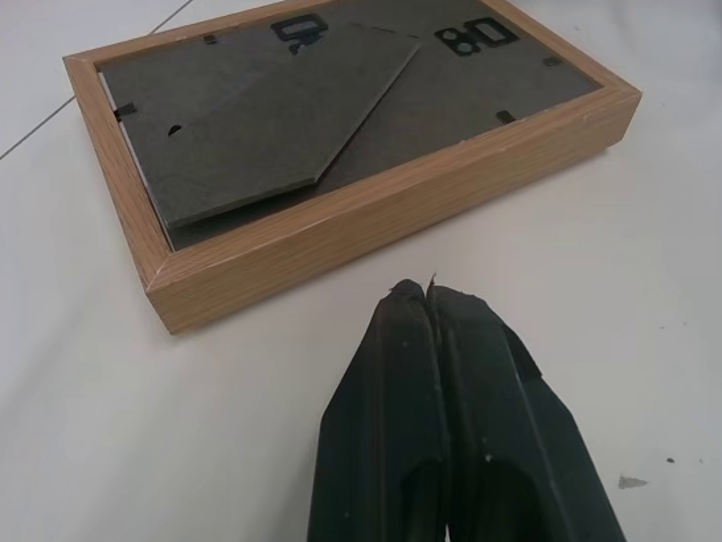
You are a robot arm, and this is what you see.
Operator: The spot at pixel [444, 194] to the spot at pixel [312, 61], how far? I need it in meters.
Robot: I'd say 0.074 meters.
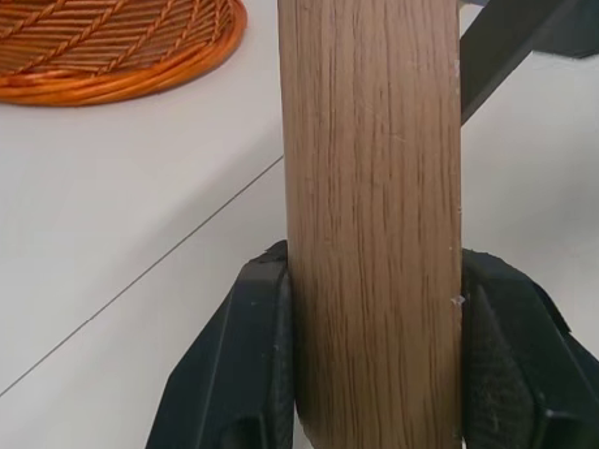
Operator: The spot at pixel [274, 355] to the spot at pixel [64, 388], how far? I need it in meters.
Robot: I'd say 0.187 meters.
